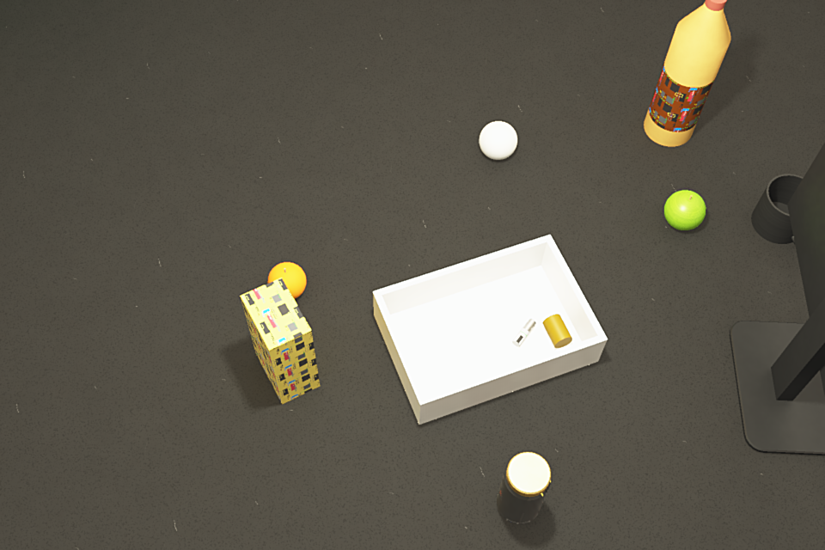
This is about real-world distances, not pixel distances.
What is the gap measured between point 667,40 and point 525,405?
83.1 cm

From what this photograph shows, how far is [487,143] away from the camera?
1.65 m

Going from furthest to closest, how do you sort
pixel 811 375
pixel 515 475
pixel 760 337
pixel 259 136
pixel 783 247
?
pixel 259 136 > pixel 783 247 > pixel 760 337 > pixel 811 375 > pixel 515 475

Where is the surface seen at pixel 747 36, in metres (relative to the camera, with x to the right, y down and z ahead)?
(0.652, -0.465, 1.867)

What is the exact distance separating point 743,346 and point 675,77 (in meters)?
0.46

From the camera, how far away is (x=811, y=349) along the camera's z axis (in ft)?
4.38

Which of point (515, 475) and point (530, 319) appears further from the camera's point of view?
point (530, 319)

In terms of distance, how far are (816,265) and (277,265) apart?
0.81 m

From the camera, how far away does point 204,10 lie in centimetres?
187.8

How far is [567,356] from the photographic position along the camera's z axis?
1.43 m

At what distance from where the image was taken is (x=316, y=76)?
179.4 centimetres

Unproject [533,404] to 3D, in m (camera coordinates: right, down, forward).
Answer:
(0.184, 0.197, 1.457)

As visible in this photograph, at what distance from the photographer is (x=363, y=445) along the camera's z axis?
4.652 feet

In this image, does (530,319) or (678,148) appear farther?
(678,148)

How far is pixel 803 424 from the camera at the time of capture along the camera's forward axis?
4.715 ft

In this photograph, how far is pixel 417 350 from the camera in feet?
4.92

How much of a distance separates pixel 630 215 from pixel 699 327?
9.21 inches

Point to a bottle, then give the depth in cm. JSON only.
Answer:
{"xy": [687, 74], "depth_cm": 156.8}

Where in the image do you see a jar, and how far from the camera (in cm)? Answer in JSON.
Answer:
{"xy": [523, 488], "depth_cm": 125.1}
